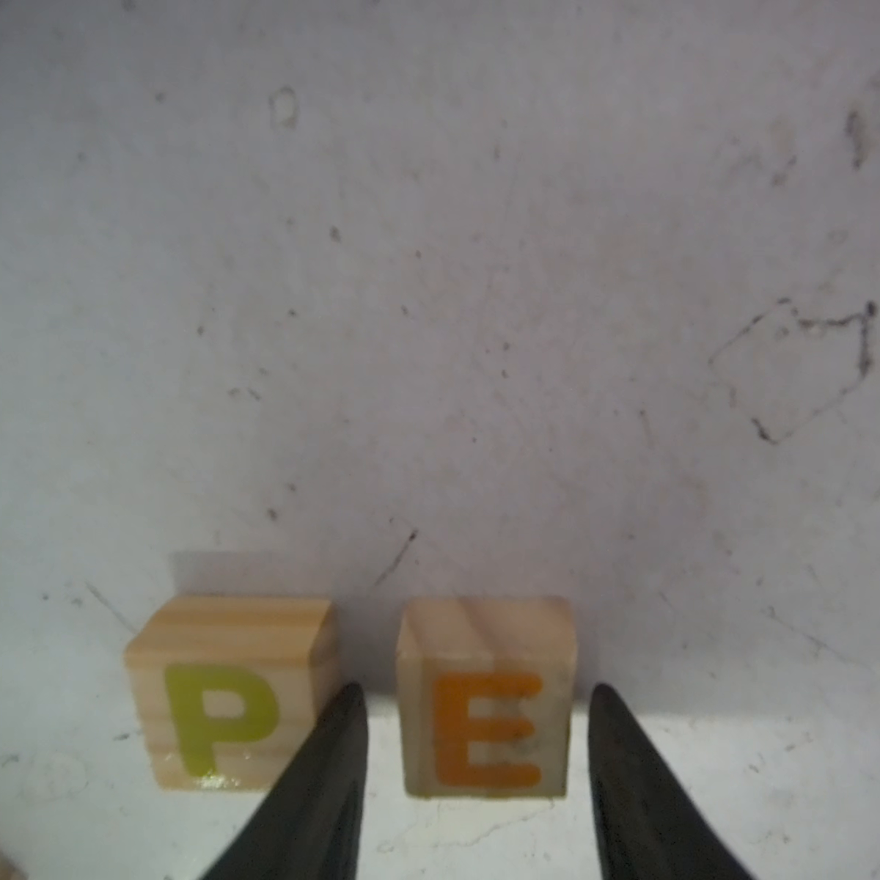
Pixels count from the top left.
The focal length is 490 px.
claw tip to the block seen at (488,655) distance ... 2.4cm
